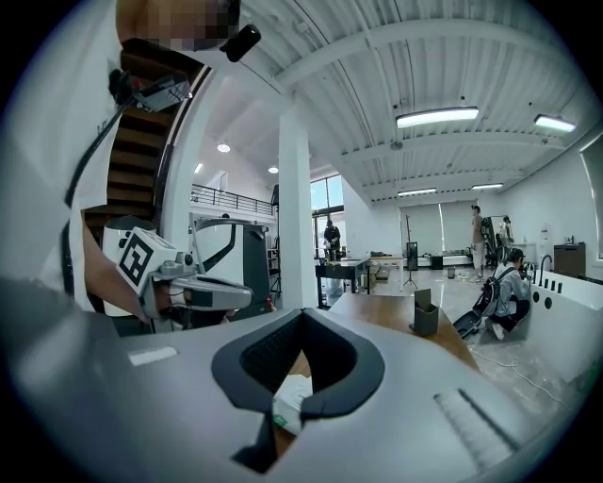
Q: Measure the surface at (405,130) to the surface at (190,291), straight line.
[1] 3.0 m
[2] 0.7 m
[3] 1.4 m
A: 1
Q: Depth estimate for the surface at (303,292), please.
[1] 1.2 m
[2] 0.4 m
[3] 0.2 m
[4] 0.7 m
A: 1
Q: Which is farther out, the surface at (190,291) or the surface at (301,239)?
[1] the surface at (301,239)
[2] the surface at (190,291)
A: 1
